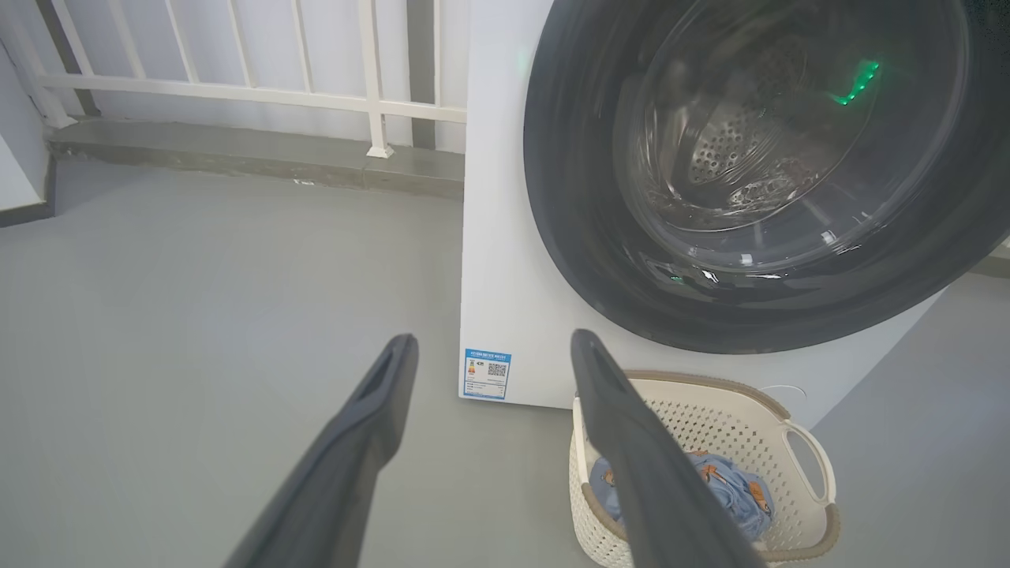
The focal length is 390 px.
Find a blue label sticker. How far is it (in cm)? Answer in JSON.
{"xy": [485, 364], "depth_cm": 54.8}
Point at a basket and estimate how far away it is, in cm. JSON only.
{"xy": [723, 419], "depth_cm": 54.7}
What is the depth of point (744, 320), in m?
0.43
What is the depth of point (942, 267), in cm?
36.7
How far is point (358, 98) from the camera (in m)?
1.00
